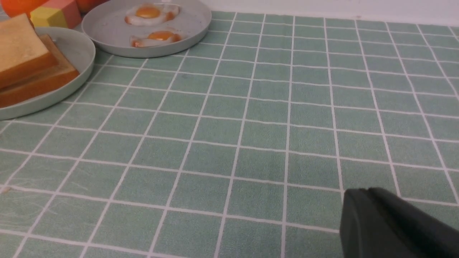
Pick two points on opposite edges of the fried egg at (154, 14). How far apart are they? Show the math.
Actual size ≈ 8.1 cm
Edges: (126, 14), (178, 14)
Apparent size = 178 − 126 = 52 px
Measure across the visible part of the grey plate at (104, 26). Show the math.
Actual size ≈ 17.9 cm
Edges: (81, 29), (208, 29)
Apparent size = 208 − 81 = 127 px
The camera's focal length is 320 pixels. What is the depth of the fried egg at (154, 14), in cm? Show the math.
Depth = focal length × actual size / apparent size = 320 × 8.1 / 52 = 49.8 cm
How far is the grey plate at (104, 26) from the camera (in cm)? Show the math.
Depth = focal length × actual size / apparent size = 320 × 17.9 / 127 = 45.1 cm
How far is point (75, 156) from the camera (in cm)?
31.3
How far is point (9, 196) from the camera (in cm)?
27.9
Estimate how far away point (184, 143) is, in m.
0.33
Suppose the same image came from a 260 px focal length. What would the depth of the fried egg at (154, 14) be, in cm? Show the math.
Depth = focal length × actual size / apparent size = 260 × 8.1 / 52 = 40.5 cm
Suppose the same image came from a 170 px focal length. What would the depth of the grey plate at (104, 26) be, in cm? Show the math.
Depth = focal length × actual size / apparent size = 170 × 17.9 / 127 = 24.0 cm
